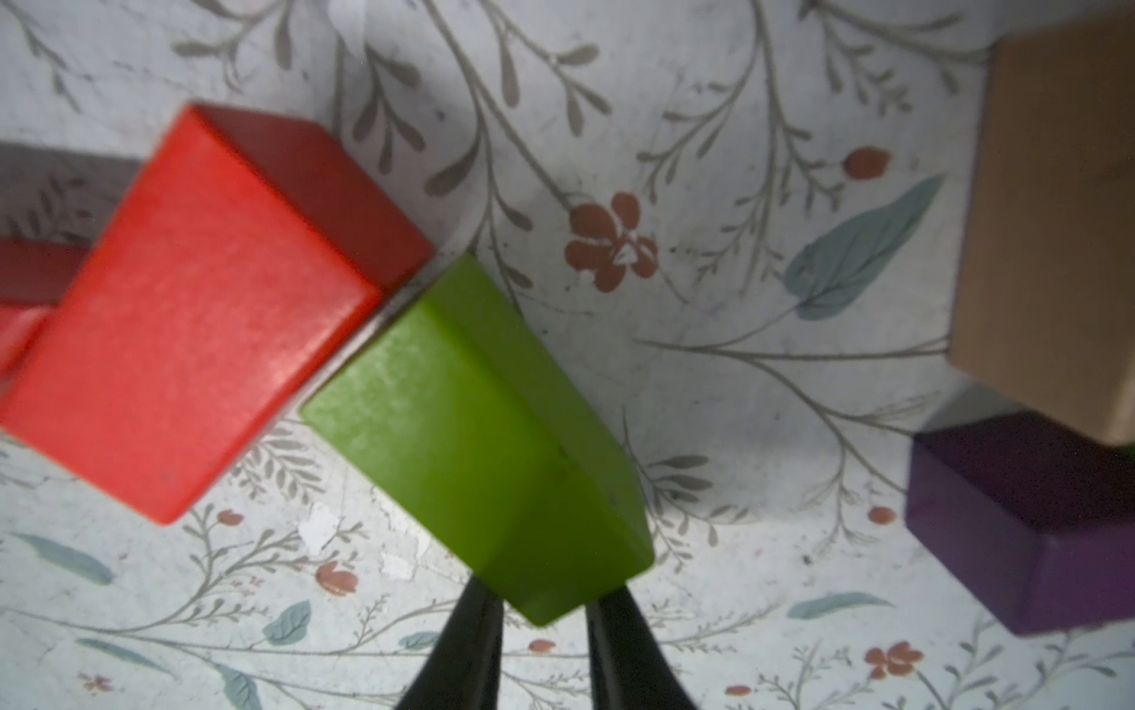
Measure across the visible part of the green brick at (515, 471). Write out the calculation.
True size ≈ 5.8 cm
Opposite edges: (383, 332), (622, 585)
Size in the image = √((622 − 383)² + (585 − 332)²) = 348 px
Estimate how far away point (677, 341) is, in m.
0.089
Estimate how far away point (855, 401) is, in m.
0.095
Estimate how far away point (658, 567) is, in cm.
11.5
